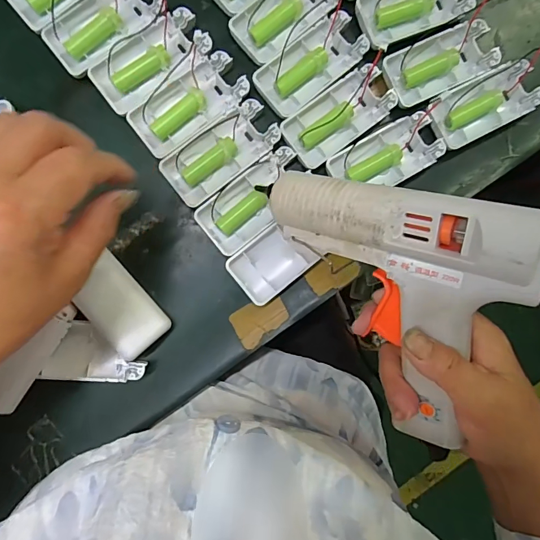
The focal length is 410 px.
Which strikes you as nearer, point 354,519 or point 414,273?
point 354,519

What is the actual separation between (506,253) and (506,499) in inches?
7.14

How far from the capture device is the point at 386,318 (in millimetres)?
275

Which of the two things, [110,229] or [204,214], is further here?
[204,214]

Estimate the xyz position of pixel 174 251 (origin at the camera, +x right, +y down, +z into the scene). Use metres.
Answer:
(-0.078, -0.016, 0.335)

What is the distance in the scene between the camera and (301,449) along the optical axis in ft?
0.755

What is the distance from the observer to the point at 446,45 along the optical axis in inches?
13.13

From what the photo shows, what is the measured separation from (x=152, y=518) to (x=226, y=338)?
0.552 feet

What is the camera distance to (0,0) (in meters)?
0.316

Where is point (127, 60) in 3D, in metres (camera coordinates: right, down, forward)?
(-0.112, -0.165, 0.322)

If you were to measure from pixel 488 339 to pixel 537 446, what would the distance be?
0.065 meters

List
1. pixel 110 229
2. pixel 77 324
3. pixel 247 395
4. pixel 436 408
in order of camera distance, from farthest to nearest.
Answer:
pixel 247 395 > pixel 77 324 > pixel 436 408 > pixel 110 229

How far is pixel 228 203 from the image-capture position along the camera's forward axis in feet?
1.085

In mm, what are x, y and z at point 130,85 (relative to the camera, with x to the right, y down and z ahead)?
(-111, -147, 325)

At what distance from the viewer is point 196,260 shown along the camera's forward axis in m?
0.335

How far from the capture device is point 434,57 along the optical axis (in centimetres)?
33.5

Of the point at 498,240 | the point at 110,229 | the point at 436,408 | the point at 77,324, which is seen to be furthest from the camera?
the point at 77,324

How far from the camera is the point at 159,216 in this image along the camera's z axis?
13.13 inches

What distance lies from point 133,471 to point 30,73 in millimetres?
315

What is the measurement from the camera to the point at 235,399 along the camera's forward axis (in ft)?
1.129

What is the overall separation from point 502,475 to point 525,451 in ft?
0.121

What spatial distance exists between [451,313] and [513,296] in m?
0.036

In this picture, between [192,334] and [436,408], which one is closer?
[436,408]
